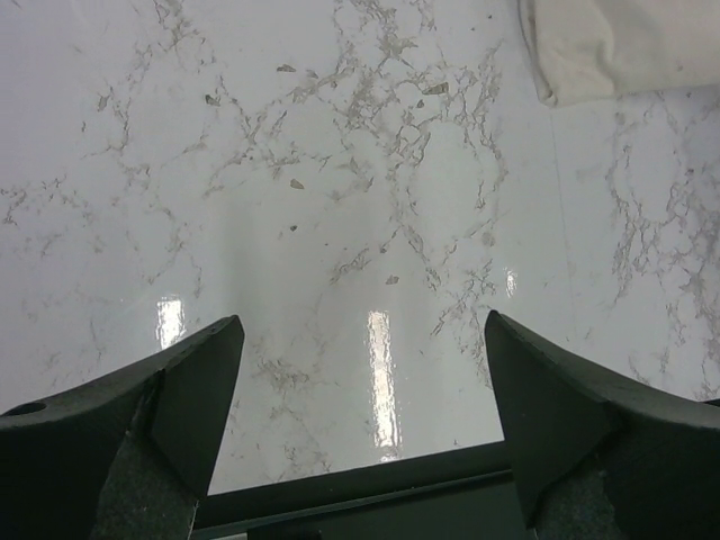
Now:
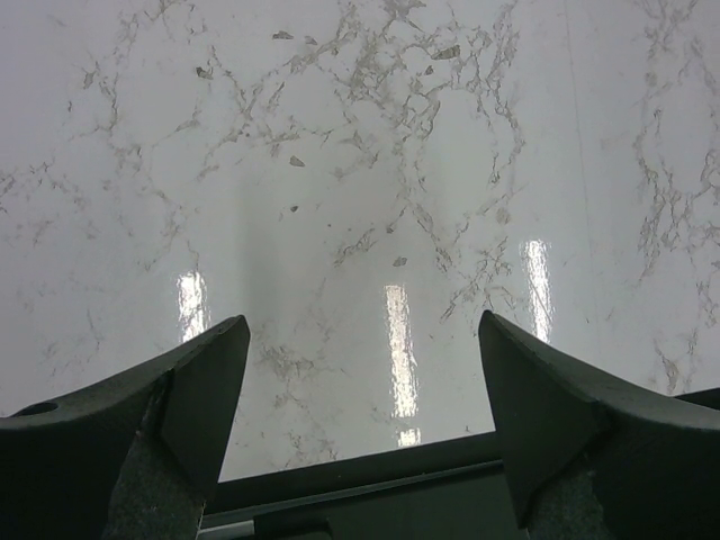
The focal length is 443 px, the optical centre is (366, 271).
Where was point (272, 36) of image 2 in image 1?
[277, 69]
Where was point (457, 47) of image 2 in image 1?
[445, 84]
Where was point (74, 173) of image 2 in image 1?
[85, 190]
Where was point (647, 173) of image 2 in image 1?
[619, 203]
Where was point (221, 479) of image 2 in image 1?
[212, 490]
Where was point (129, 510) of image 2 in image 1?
on the gripper
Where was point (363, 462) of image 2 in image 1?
[356, 475]
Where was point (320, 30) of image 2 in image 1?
[320, 65]
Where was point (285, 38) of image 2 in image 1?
[288, 71]
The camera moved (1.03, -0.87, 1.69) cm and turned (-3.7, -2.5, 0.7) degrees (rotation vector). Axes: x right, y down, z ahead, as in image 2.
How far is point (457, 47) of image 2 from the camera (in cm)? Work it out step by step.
In image 1: (445, 84)
Lens distortion: small
Without the rotation = (445, 84) rotated by (3.7, 2.5, -0.7) degrees = (465, 46)
Disparity in x = 465 - 457 = 8 px, too small to triangulate
Estimated depth ≈ 34.3 cm
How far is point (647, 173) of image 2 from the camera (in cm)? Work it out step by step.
In image 1: (619, 203)
Lens distortion: small
Without the rotation = (619, 203) rotated by (3.7, 2.5, -0.7) degrees = (648, 168)
Disparity in y = 168 - 173 = -5 px, too small to triangulate
Estimated depth ≈ 38.1 cm
